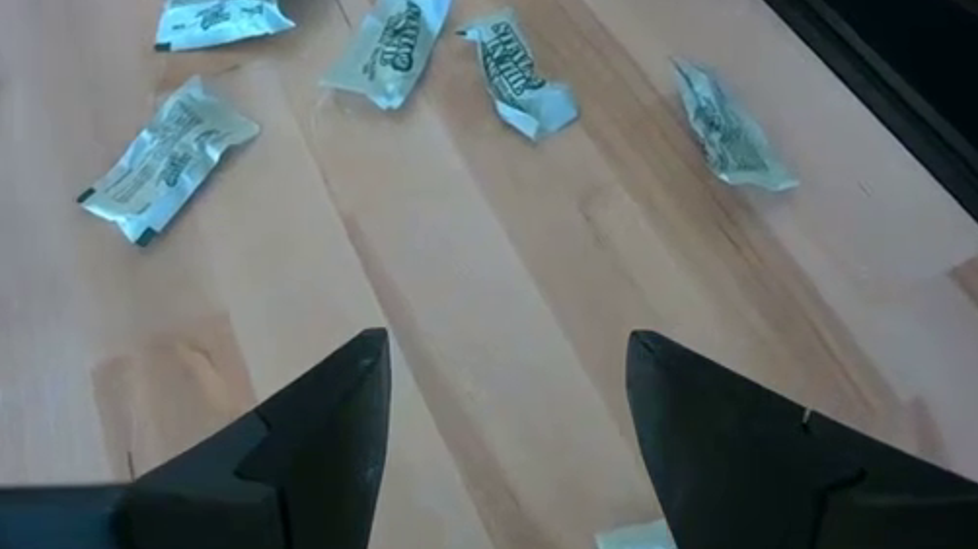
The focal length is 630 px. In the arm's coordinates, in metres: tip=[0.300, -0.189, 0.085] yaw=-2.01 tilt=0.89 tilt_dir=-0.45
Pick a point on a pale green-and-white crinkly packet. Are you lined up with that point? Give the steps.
Pale green-and-white crinkly packet: pixel (380, 67)
Going straight down, the gripper lands at: (487, 455)
Error right in the picture ≈ -0.037 m
Error up in the picture ≈ 0.134 m
Picture right, in the arm's axes = (cos(yaw), sin(yaw)) = (cos(-2.01), sin(-2.01)) = (-0.425, -0.905)
Picture up, in the arm's axes = (-sin(yaw), cos(yaw)) = (0.905, -0.425)
Move = error right · picture right + error up · picture up = -0.037 · (-0.425, -0.905) + 0.134 · (0.905, -0.425) = (0.137, -0.023) m
Target = tip + move = (0.300, -0.189) + (0.137, -0.023) = (0.437, -0.212) m
Length of the move = √(0.137² + (-0.023)²) = 0.139 m
Lined up (within 0.02 m)? 0.139 ≥ 0.02, so no
